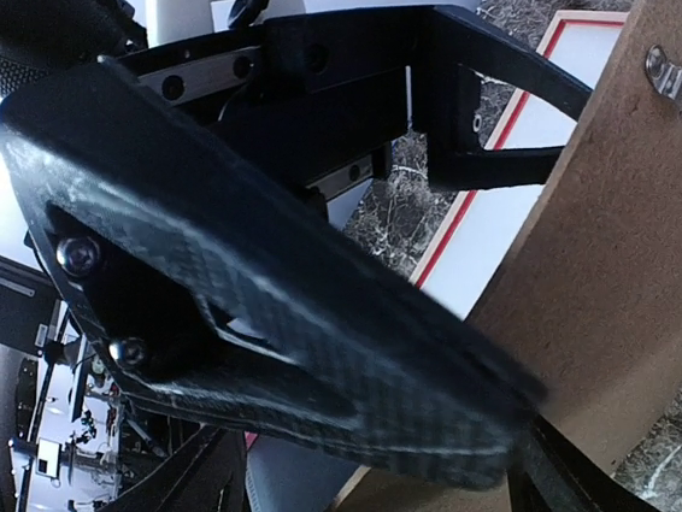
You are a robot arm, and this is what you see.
claw tip to the brown backing board at (652, 175) distance: 4 inches.
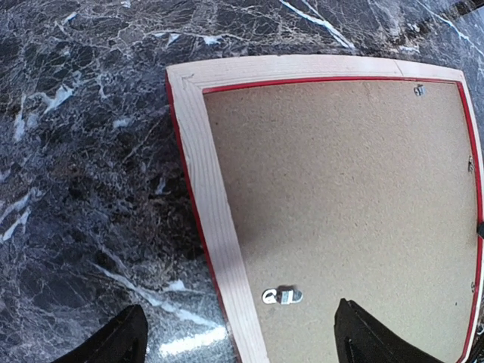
claw tip to the dark marble at (100, 238) distance: 3 inches.
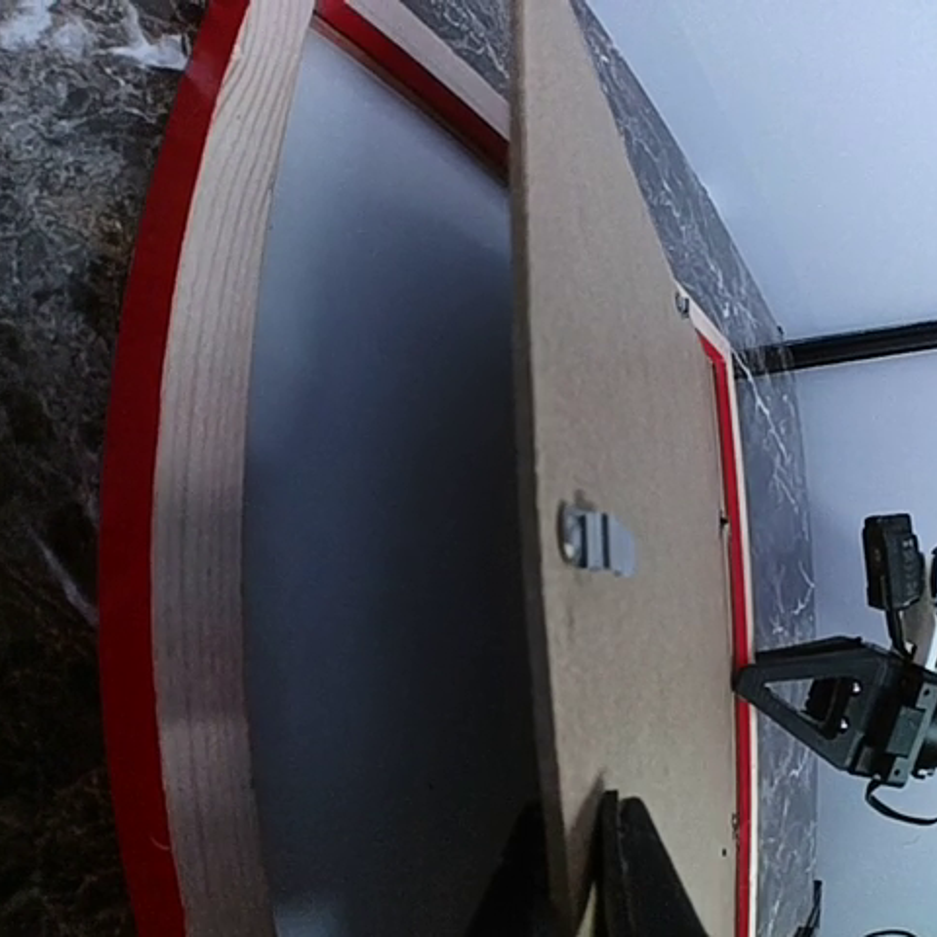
claw tip to the dark marble at (65, 102) distance: 6 inches.
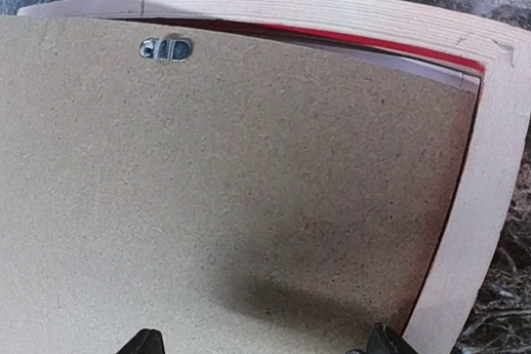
claw tip to the dark marble at (527, 353) distance: 4 inches.
